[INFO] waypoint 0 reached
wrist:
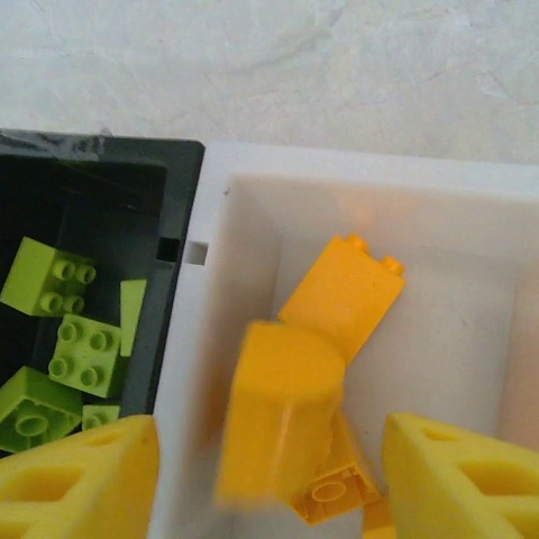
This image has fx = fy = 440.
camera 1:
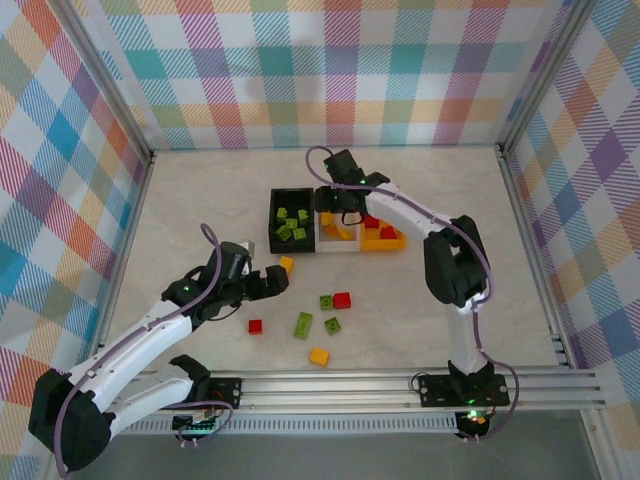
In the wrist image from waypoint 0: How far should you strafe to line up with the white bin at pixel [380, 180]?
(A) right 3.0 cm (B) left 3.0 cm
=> A
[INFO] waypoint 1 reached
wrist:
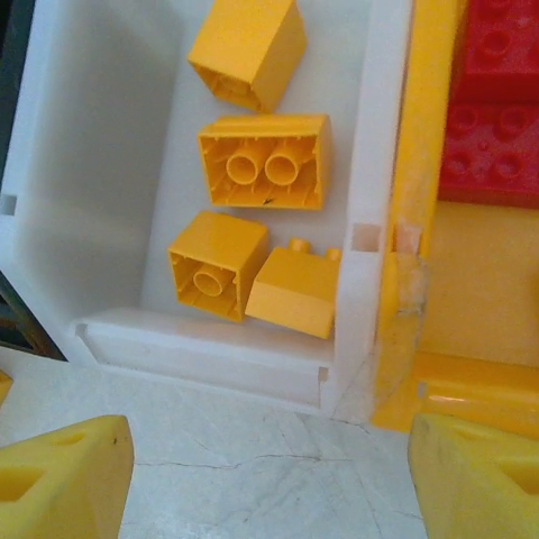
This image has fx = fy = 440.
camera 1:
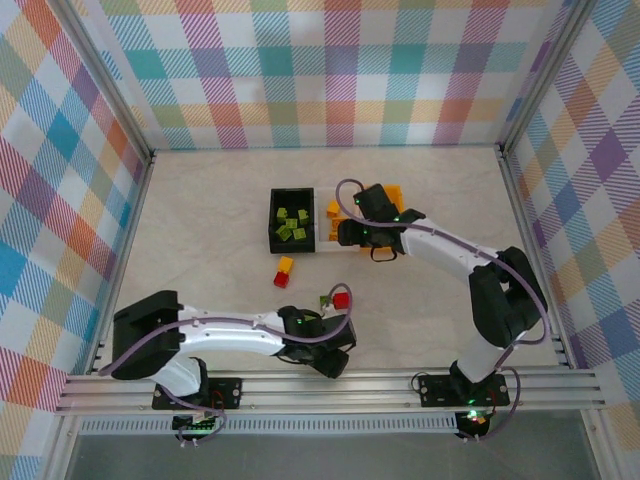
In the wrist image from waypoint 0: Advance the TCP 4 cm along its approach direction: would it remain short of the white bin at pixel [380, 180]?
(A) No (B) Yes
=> B
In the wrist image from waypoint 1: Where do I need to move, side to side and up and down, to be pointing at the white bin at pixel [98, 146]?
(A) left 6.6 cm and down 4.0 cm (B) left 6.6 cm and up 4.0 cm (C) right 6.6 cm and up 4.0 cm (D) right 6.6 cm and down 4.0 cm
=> B
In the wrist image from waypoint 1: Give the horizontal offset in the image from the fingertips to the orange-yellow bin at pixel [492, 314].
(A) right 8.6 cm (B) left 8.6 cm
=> A
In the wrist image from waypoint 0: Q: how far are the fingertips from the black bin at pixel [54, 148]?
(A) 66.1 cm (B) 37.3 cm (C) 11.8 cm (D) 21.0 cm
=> C
